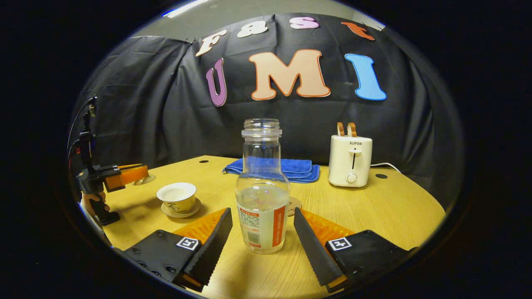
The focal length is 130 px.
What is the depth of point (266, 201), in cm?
10.0
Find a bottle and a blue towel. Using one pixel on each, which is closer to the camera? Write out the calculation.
Bottle: at (262, 195), depth: about 10.1 cm
Blue towel: at (291, 168), depth: about 43.6 cm
Compare the depths: 10.1 < 43.6
Closer to the camera: bottle
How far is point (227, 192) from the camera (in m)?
0.33
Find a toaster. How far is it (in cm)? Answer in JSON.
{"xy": [350, 160], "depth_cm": 28.7}
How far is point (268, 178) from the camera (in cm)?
10.6
